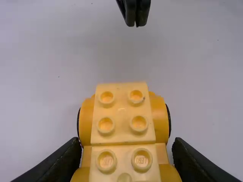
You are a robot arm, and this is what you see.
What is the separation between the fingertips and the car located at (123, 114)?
2.5 cm.
